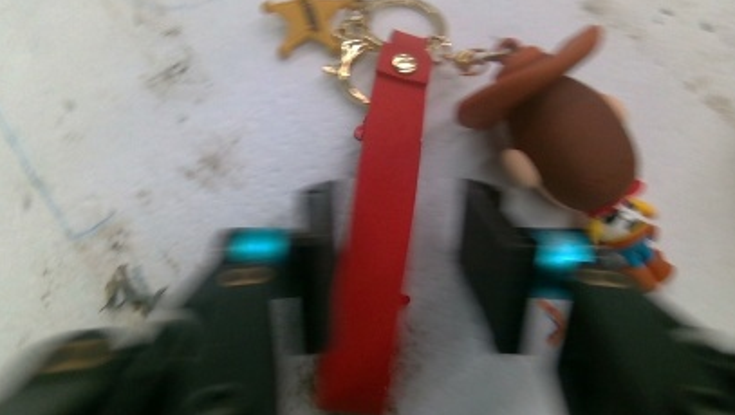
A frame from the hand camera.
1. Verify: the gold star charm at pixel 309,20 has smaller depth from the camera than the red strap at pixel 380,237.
No.
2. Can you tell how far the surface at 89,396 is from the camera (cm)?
4.6 cm.
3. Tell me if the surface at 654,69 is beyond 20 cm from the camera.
No.
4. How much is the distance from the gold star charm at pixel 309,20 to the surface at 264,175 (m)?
0.059 m.
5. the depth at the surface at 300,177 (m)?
0.119 m.
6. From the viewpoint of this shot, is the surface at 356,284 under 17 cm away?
Yes.
